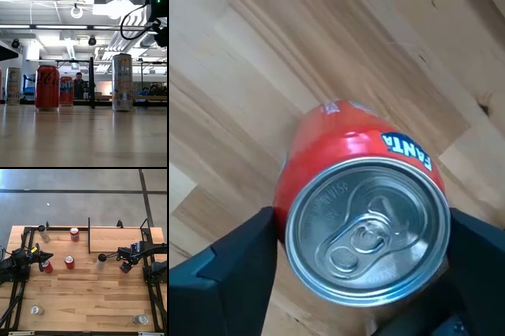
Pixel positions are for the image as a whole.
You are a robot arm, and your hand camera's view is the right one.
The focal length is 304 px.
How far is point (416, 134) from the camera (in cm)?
21.8
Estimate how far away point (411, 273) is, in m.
0.10
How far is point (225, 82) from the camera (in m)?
0.20
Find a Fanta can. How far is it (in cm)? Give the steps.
Position in the image: (356, 224)
Opposite edges: (333, 302), (395, 130)
Apparent size = √((395 − 333)² + (302 − 130)²) = 183 px
Physical size ≈ 6.0 cm
Distance = focal length × physical size ÷ apparent size = 304 × 6.0 ÷ 183 = 10.0 cm
